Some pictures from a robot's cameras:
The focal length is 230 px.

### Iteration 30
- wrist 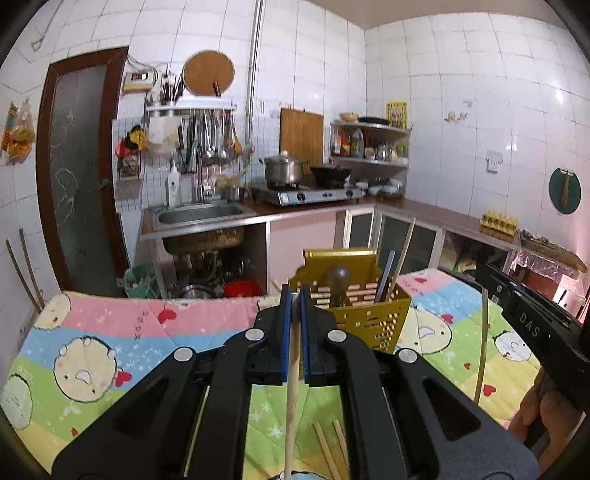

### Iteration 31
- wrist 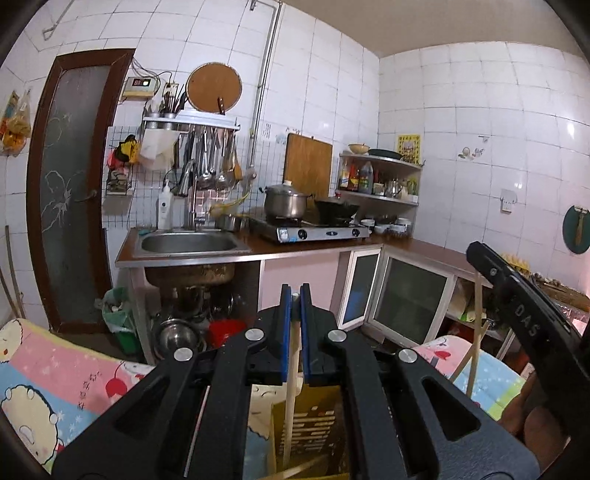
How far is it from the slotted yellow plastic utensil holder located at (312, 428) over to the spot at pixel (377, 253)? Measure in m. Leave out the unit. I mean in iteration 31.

1.4

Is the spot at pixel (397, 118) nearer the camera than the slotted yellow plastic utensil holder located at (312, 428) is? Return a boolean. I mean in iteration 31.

False

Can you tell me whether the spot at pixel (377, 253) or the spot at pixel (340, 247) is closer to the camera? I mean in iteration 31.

spot at pixel (340, 247)

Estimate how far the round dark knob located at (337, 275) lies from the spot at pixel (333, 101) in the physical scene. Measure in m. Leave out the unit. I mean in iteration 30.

2.1

